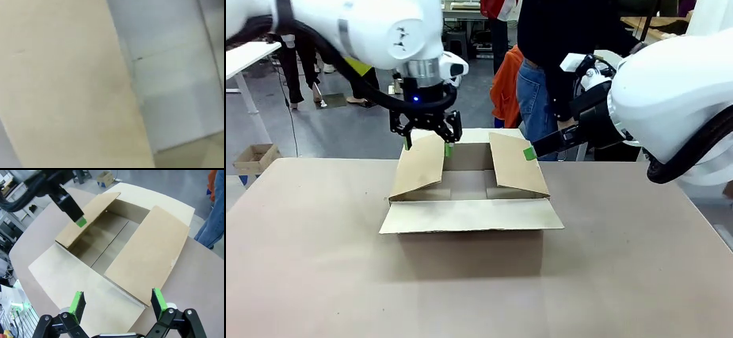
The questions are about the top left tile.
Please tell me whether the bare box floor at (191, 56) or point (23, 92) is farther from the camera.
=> bare box floor at (191, 56)
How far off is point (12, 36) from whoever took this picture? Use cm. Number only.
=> 18.0
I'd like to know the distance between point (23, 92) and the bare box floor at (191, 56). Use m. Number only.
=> 0.201
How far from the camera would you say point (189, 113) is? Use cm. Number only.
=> 30.9
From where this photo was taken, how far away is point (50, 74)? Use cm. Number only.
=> 18.1
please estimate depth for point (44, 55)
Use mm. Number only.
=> 178
